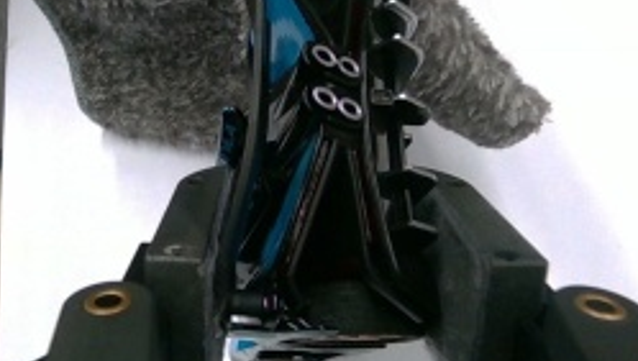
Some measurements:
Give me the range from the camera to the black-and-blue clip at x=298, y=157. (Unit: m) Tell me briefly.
The z-distance from the camera to the black-and-blue clip at x=298, y=157 is 0.082 metres.
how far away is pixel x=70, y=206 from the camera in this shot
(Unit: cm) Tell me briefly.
The distance between the lens and pixel x=70, y=206 is 22.3 centimetres.
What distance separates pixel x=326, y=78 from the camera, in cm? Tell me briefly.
From the lens, pixel x=326, y=78 is about 8.0 centimetres away.
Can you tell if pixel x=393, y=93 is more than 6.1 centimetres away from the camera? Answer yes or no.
Yes.
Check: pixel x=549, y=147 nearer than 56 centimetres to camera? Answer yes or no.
Yes.
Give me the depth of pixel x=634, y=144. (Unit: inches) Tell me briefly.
The distance between the lens and pixel x=634, y=144 is 10.5 inches.
